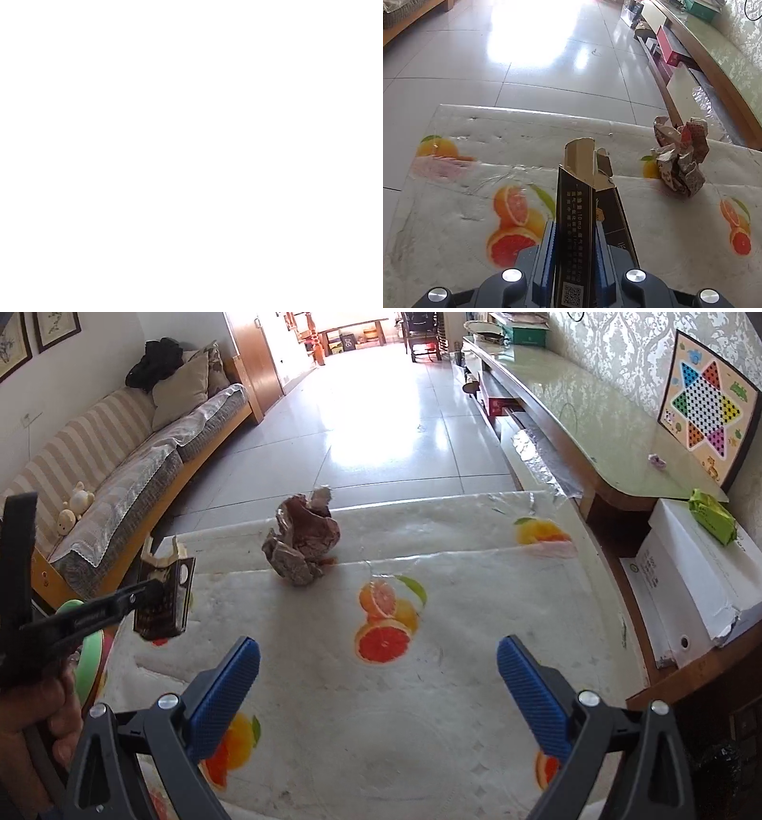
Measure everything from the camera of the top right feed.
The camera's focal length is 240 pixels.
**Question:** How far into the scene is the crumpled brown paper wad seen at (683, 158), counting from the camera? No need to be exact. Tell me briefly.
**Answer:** Approximately 219 mm.

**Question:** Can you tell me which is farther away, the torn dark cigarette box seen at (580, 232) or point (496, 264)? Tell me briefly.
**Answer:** Point (496, 264), by depth.

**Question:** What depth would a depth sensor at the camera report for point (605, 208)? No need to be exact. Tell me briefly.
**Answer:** Depth: 123 mm.

